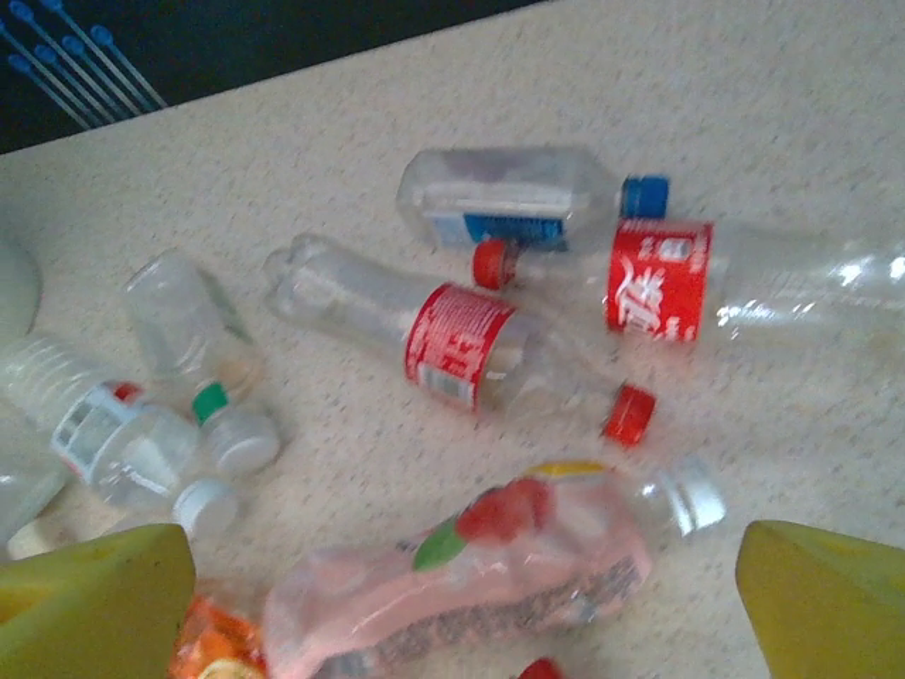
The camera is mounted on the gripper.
In image coordinates where x increases rightward, what sign, positive or negative, does the horizontal displacement from the red label near column 456, row 350 to the white cap near column 695, row 497 have?
Answer:
positive
Turn the picture a full 360 degrees. Is the white cap near column 695, row 497 now to the right or left of the blue-capped bottle near column 516, row 198?
Answer:
right
